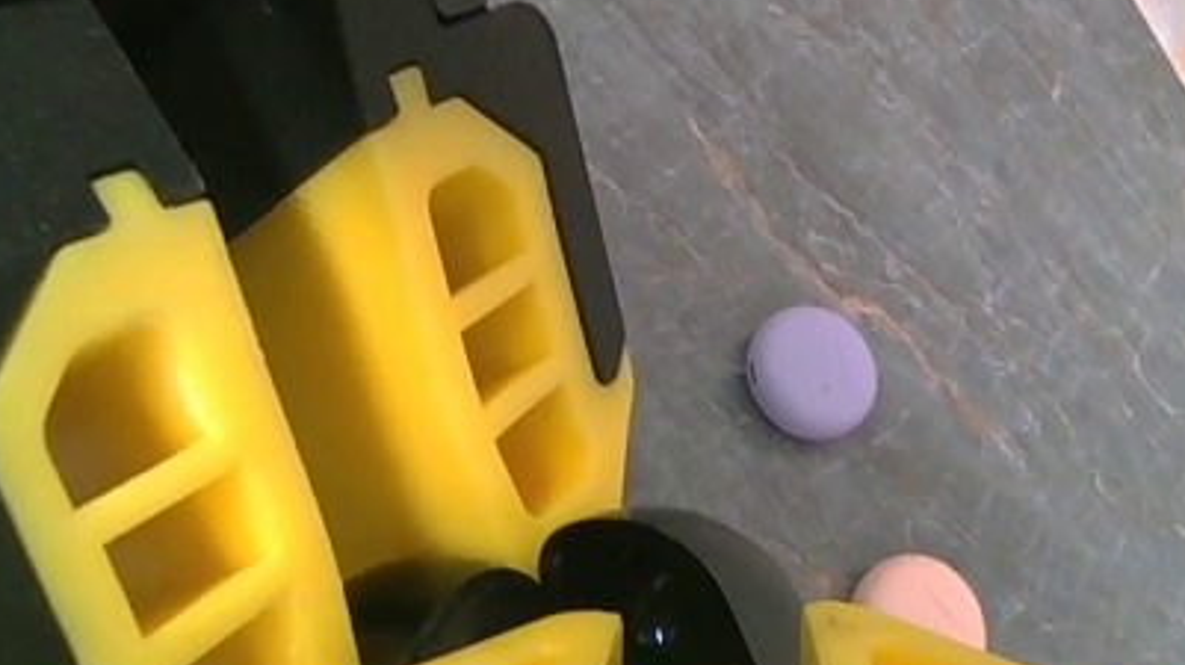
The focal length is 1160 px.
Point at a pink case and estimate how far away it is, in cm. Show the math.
Position in the image: (917, 598)
Edges: (867, 570), (981, 613)
Size in the image = √((981 - 867)² + (613 - 570)²) = 122 px
True size ≈ 4.3 cm
Depth = focal length × true size / size in the image = 1160 × 4.3 / 122 = 40.9 cm
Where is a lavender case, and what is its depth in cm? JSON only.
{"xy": [808, 373], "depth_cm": 40.8}
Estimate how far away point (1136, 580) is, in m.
0.46
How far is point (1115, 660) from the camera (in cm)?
43.4
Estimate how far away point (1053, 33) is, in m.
0.60
